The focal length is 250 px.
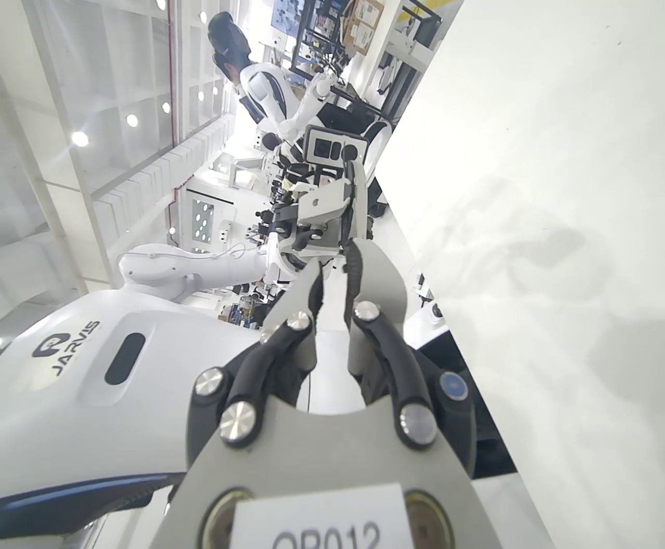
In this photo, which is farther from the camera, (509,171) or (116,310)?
(116,310)

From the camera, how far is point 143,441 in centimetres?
26.8

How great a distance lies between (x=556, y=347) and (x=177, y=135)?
6.036m

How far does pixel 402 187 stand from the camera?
47.0 cm

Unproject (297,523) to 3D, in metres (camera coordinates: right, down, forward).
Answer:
(-0.008, 0.049, 0.043)

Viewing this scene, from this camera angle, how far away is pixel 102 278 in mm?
3694

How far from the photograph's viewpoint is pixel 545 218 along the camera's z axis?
0.705ft

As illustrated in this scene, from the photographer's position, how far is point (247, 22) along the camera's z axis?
147.07 inches

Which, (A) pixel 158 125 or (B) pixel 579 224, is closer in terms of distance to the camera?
(B) pixel 579 224

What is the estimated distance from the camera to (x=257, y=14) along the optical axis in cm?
369.0

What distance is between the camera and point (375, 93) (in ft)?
7.249

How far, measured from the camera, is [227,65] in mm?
1319

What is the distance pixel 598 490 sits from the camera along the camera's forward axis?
0.469 ft

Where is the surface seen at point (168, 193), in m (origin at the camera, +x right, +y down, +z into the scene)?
(-3.189, -1.316, 4.353)

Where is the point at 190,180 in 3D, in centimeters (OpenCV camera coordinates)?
(-314.1, -176.1, 495.7)

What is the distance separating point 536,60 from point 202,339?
57.9cm

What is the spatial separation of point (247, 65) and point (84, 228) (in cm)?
360.0

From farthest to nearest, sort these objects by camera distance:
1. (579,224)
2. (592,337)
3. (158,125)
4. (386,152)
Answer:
(158,125) → (386,152) → (579,224) → (592,337)

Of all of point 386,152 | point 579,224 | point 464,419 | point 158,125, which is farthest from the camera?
point 158,125

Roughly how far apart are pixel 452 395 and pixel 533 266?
20.9 centimetres

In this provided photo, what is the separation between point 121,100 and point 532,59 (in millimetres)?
5113

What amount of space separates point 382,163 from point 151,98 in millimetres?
5206

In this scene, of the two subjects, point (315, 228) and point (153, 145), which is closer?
point (315, 228)
